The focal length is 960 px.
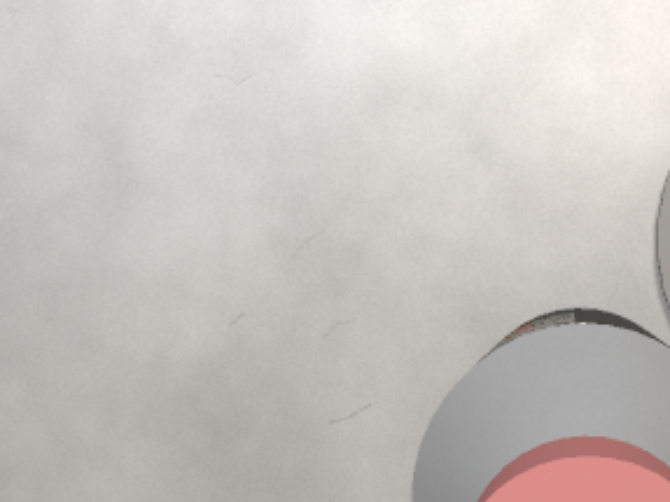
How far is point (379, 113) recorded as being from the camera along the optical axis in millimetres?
247

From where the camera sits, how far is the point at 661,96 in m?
0.230

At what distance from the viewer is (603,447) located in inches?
4.07

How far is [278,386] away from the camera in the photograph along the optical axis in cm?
25.2
